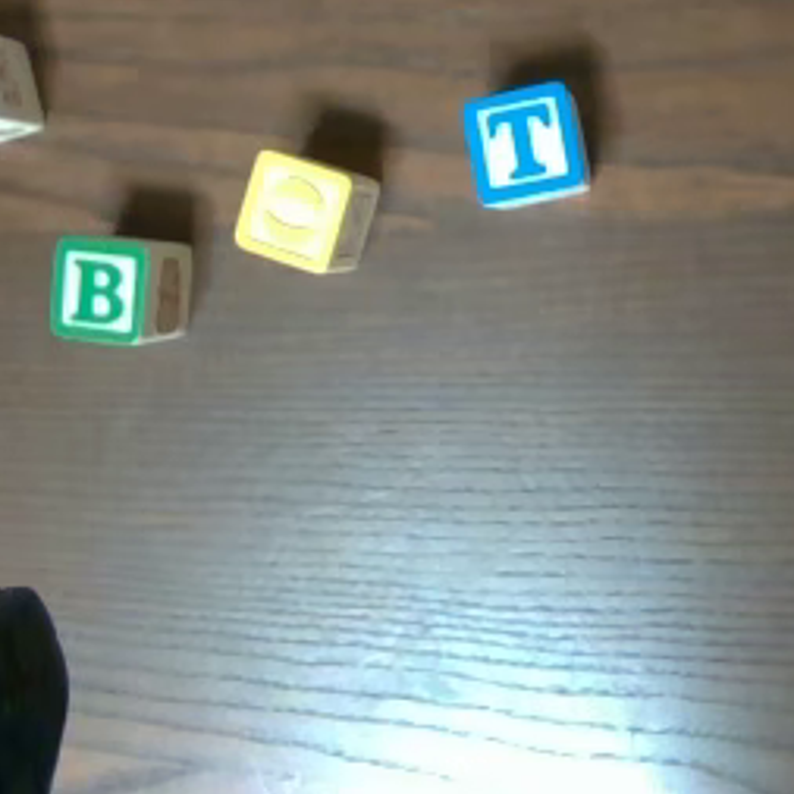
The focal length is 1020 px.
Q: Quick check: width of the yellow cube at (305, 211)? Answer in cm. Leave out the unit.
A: 3.8
